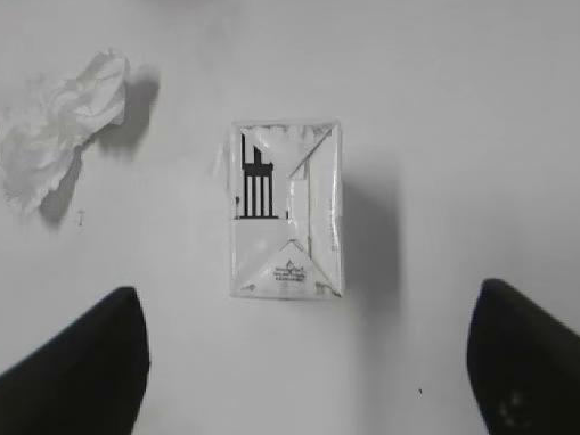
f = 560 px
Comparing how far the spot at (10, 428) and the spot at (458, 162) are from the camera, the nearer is the spot at (10, 428).
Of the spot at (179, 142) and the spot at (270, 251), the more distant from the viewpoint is the spot at (179, 142).
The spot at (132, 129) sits 316 millimeters from the camera.
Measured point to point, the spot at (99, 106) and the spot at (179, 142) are 45 millimeters apart.
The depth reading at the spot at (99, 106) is 291 millimeters.
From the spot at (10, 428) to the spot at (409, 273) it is 243 millimeters.
